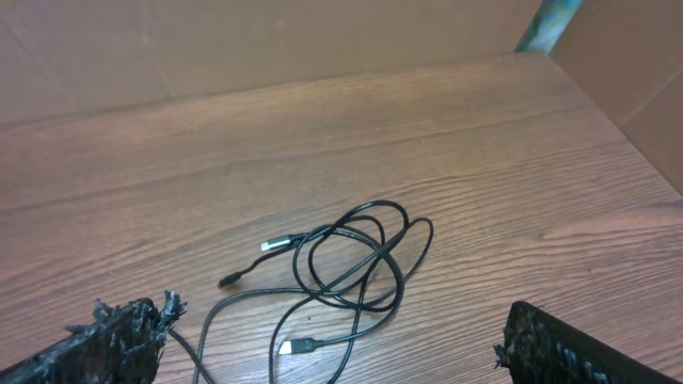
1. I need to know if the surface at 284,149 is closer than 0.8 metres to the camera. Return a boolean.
True
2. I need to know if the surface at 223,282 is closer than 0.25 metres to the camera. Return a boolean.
False
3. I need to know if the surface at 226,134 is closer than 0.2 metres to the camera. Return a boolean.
False
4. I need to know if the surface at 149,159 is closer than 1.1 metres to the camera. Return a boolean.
True
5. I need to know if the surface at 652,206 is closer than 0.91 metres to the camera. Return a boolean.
True
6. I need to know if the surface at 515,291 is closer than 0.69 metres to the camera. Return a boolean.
True
